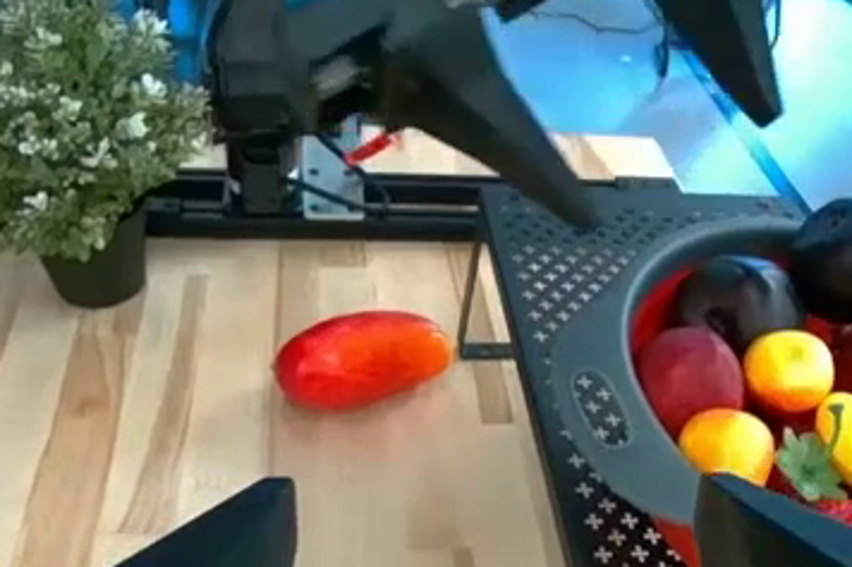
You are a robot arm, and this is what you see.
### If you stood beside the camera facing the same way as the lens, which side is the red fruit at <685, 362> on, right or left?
right

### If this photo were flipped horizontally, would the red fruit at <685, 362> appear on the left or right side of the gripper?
left

